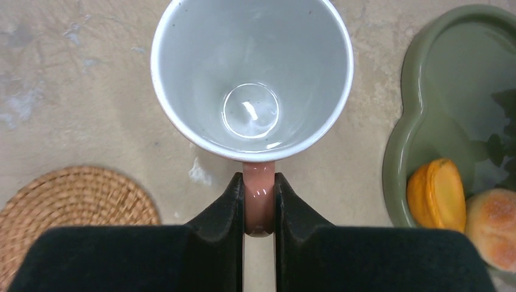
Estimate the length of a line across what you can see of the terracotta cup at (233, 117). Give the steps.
True span: about 6.4 cm
Edges: (168, 117), (338, 117)
Apparent span = 338 - 168 = 170 px
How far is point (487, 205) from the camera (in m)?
0.21
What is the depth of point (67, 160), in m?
0.19
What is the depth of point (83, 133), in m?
0.19
